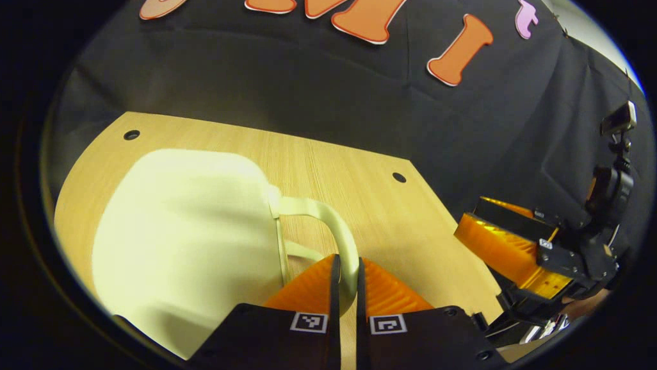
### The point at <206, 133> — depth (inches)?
around 17.9 in

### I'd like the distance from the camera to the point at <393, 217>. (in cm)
around 49.2 cm

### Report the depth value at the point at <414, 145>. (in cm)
around 62.4 cm

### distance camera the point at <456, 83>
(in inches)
around 17.8 in

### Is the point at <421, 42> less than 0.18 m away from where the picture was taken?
no

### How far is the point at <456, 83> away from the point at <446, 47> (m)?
around 0.135 m

